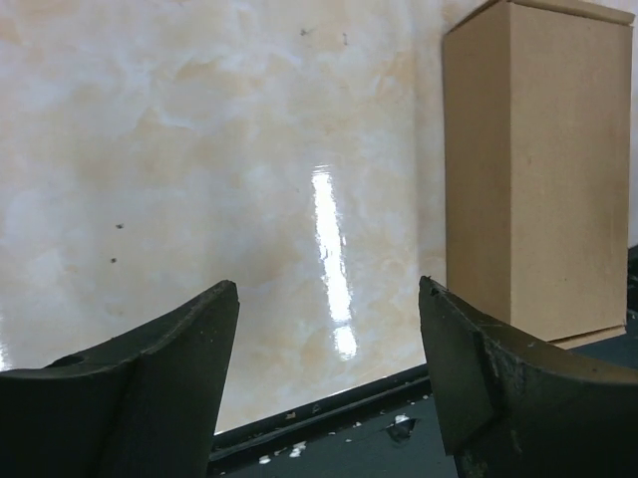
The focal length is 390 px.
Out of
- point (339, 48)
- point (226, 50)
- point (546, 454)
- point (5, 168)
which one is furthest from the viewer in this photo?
point (339, 48)

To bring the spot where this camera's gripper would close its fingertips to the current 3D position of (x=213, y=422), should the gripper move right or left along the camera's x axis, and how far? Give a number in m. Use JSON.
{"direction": "left", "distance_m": 0.035}

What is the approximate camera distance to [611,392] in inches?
1.85

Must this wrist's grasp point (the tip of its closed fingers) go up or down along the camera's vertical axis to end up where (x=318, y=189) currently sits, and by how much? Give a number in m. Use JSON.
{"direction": "up", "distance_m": 0.046}

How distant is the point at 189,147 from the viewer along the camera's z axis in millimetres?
184

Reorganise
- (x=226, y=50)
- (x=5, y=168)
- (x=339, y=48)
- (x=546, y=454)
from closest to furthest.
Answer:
1. (x=546, y=454)
2. (x=5, y=168)
3. (x=226, y=50)
4. (x=339, y=48)

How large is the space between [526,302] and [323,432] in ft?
0.43

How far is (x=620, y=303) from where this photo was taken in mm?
227

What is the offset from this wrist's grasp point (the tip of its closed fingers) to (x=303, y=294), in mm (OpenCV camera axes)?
(-12, 10, 60)

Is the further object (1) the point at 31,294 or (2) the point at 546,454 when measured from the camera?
(1) the point at 31,294

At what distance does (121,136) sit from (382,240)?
143 millimetres

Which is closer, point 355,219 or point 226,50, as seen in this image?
point 226,50

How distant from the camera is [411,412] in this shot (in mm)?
237

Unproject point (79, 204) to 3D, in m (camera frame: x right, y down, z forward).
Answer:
(-0.107, -0.015, 0.169)

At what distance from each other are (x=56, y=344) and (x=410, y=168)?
7.82 inches

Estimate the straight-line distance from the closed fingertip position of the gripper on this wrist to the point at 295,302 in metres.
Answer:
0.06

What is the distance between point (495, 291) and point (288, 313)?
111 millimetres

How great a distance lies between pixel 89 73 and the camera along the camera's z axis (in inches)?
6.58

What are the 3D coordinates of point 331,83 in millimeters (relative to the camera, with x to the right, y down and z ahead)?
(4, -84, 208)

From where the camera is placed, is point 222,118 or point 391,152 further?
point 391,152

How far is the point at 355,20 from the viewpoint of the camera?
0.21 metres

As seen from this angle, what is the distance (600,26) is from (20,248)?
0.995 feet

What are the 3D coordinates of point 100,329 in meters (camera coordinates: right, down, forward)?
(-0.101, 0.040, 0.175)

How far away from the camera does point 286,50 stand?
19.8 cm

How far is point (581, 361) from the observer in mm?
74

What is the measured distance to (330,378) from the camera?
0.22 m

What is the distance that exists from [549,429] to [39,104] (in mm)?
204
